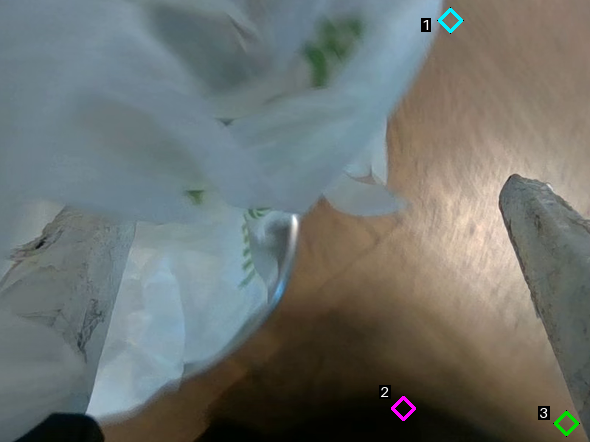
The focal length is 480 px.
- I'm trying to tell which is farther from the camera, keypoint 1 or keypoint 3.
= keypoint 3
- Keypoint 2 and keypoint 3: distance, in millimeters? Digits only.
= 267
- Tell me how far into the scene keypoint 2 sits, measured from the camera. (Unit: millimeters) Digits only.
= 693
